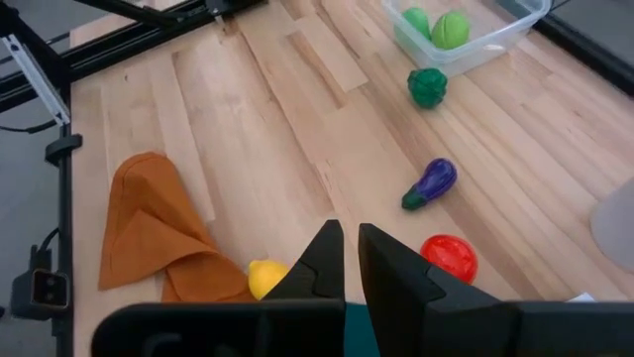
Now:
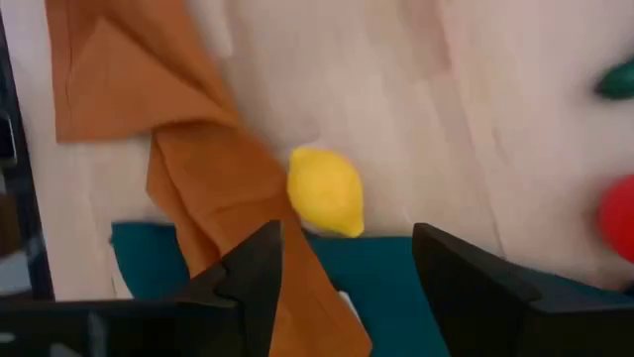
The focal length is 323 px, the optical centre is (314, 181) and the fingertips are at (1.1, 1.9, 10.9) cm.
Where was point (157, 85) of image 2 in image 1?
[170, 240]
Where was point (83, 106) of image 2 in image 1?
[120, 262]
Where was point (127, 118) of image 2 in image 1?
[149, 263]
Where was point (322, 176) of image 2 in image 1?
[268, 273]
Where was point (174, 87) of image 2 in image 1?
[181, 239]
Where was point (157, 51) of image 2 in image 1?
[170, 221]
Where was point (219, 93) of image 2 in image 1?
[207, 239]
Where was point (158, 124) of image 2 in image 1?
[170, 262]
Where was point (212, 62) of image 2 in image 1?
[202, 224]
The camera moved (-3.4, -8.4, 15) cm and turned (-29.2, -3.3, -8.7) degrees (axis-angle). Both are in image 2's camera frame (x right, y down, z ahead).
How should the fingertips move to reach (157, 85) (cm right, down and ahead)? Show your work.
Same point in image 1: (170, 240)
Lens distortion: small
With the camera's turn undone = (170, 240) rotated by (29.2, 3.3, 8.7) degrees = (190, 49)
Shift in y = 49 - 85 = -36 px
Pixels from centre = 49 - 181 = -132 px
Depth = (focal length * move down - pixels from centre * move ahead) / shift = (323 * (-8.4) - (-132) * 15) / (-36) = (-2713.2 - (-1980)) / (-36) = -733.2 / (-36) = 20.4 cm
Right of the camera = (x - centre x) * depth / focal length = (157 - 314) * 20.4 / 323 = -9.9 cm
Down from the camera = (y - centre y) * depth / focal length = (85 - 181) * 20.4 / 323 = -6.1 cm
Offset = (right, down, depth) - fingertips = (-9.9, -6.1, 20.4) - (1.1, 1.9, 10.9) = (-11.0, -8.0, 9.5) cm
Would the fingertips close on that exact spot? no
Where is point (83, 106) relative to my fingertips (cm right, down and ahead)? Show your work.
Same point in image 1: (120, 262)
Lens distortion: small
With the camera's turn undone = (120, 262) rotated by (29.2, 3.3, 8.7) degrees = (143, 65)
Shift in x = 143 - 83 = 60 px
Pixels from centre = 143 - 314 = -171 px
Depth = (focal length * move right - pixels from centre * move ahead) / shift = (323 * (-3.4) - (-171) * 15) / 60 = (-1098.2 - (-2565)) / 60 = 1466.8 / 60 = 24.4 cm
Right of the camera ≈ -17.7 cm
Down from the camera ≈ -5.7 cm
Offset = (right, down, depth) - fingertips = (-17.7, -5.7, 24.4) - (1.1, 1.9, 10.9) = (-18.8, -7.6, 13.5) cm
Would the fingertips close on that exact spot? no
